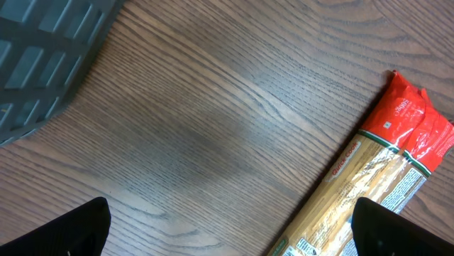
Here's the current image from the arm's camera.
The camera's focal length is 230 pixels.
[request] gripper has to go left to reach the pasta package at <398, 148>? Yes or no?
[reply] no
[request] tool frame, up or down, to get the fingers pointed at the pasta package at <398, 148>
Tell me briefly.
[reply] Move down.
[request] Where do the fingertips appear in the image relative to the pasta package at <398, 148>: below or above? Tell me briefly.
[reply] The fingertips appear below the pasta package at <398, 148> in the image.
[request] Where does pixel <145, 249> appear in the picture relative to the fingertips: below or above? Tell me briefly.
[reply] In the picture, pixel <145, 249> is below the fingertips.
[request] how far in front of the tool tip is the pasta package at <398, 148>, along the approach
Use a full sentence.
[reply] For the fingertips to be even with the pasta package at <398, 148>, the arm must advance 12 cm.
